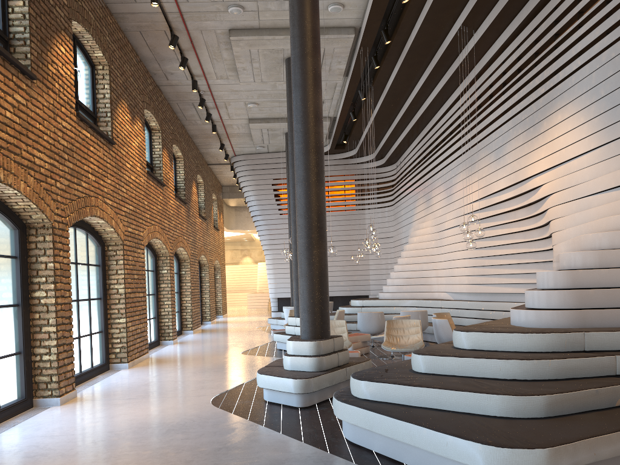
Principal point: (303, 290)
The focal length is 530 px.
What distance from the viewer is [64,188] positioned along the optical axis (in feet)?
22.7

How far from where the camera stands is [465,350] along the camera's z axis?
4847mm

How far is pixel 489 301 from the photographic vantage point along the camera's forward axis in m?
10.7

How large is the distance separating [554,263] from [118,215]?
22.5 feet

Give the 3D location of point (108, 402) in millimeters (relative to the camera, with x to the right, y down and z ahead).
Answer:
(-2429, 1395, 6645)

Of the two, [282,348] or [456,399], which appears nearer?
[456,399]

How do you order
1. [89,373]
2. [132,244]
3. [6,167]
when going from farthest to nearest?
[132,244] → [89,373] → [6,167]

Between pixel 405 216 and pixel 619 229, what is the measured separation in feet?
36.0

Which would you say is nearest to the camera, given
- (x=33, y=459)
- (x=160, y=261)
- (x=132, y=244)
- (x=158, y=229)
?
(x=33, y=459)

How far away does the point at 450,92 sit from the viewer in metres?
11.5

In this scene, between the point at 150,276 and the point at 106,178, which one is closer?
the point at 106,178

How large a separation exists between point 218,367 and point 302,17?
5.55 metres

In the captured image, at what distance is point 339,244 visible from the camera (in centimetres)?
1911

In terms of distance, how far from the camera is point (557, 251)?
699 cm

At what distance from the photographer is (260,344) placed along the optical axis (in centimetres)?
1258

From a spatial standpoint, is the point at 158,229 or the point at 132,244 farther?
the point at 158,229

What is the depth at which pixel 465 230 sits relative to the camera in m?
9.03

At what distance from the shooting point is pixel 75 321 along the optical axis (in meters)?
8.07

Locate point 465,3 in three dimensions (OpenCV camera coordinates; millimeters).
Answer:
(2578, -4571, 8522)

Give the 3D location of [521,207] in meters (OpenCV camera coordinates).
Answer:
(3.63, -1.37, 8.89)

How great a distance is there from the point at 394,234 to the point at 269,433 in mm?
13805

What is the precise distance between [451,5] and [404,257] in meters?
6.77

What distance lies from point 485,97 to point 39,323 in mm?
8339
